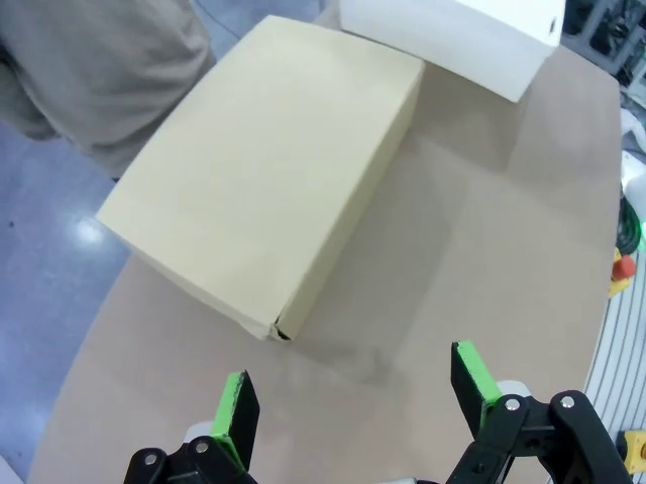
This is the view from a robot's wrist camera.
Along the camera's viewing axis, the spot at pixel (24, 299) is 127 cm out.
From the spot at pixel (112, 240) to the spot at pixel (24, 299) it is 57 cm.
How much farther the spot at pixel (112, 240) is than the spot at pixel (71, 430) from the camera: 101 cm.
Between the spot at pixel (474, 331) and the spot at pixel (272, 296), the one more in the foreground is the spot at pixel (272, 296).
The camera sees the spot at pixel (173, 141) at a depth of 34 cm.
